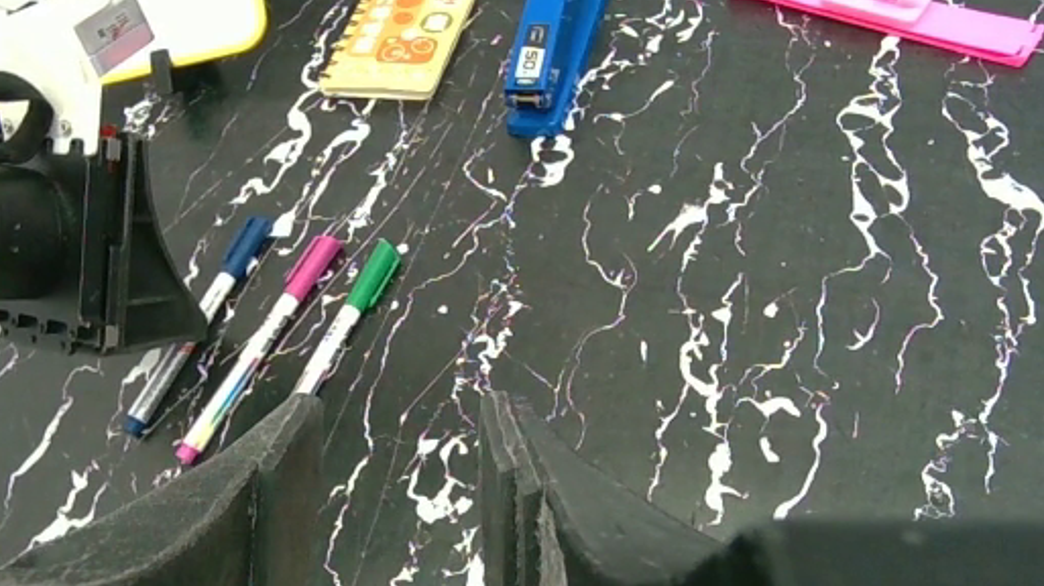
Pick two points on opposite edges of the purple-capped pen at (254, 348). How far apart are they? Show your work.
Physical size ≈ 13.9 cm
Edge pixels: (179, 459), (331, 238)
Apparent size = √((331 - 179)² + (459 - 238)²) = 268 px
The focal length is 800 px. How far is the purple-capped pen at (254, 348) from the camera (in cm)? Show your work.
Distance = focal length · physical size / apparent size = 800 · 13.9 / 268 = 41.5 cm
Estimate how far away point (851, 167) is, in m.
0.387
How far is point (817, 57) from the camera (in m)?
0.430
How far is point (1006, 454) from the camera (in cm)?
30.2
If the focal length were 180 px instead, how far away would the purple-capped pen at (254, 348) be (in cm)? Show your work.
Distance = focal length · physical size / apparent size = 180 · 13.9 / 268 = 9.3 cm
